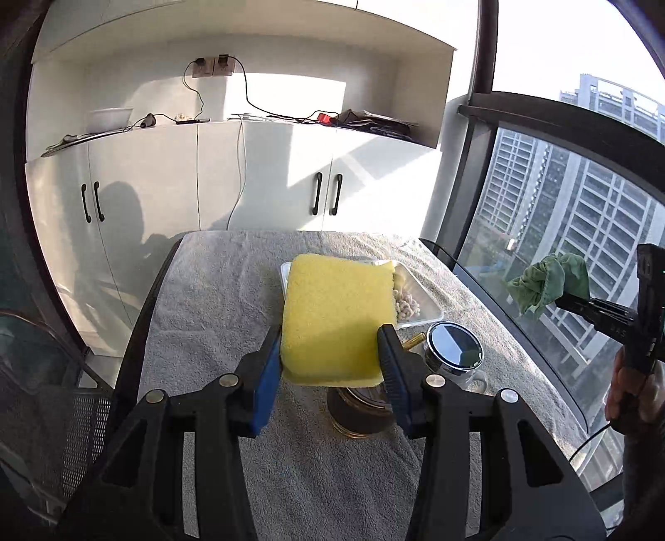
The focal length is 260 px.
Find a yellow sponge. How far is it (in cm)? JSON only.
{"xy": [336, 316], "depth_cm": 12.0}
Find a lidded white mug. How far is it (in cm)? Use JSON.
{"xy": [456, 354], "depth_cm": 23.7}
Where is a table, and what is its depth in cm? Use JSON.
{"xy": [216, 292], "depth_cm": 43.8}
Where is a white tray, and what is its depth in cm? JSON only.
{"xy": [423, 302], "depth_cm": 47.8}
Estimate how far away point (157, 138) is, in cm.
51.9
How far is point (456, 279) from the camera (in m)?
0.608
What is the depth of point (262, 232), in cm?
66.5
